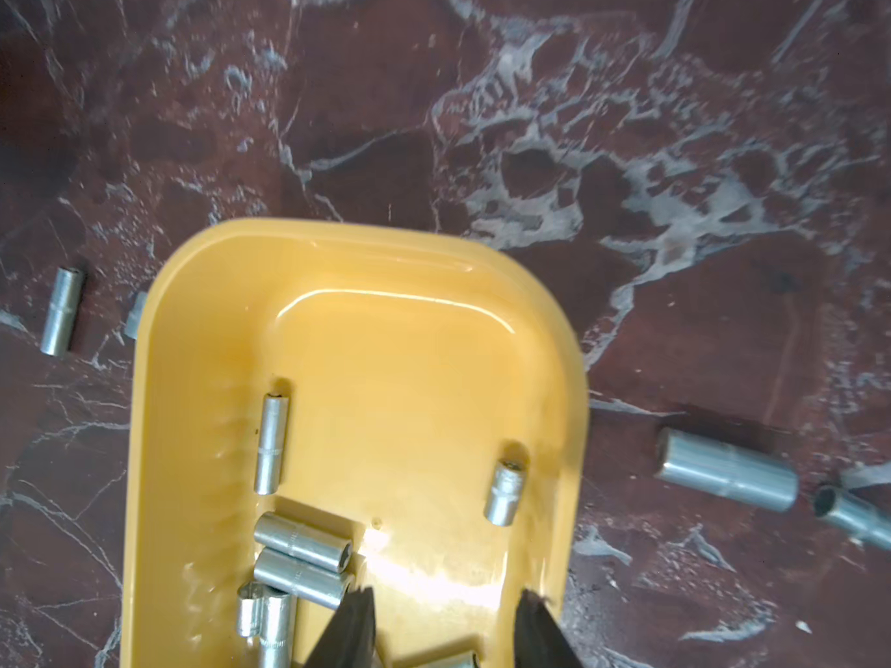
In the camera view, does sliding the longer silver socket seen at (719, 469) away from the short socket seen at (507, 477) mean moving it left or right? right
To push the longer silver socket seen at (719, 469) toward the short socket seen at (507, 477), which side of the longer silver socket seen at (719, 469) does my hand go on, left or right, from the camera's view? right
